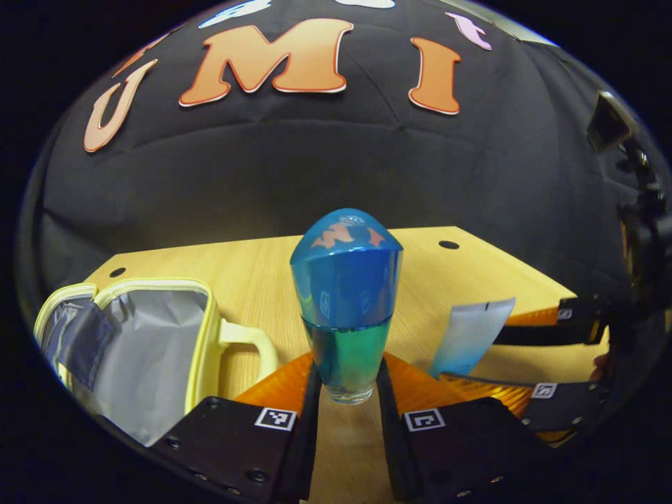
From this vantage point, how far off is the point at (296,270)? Answer in a sentence.
From the viewpoint of this photo, the point at (296,270) is 3.0 in away.
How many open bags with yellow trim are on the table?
There is one open bag with yellow trim.
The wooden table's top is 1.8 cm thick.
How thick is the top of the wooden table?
The table's top is 1.8 cm thick.
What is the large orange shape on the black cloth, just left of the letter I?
The letter M
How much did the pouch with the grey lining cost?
Can't tell from the photo
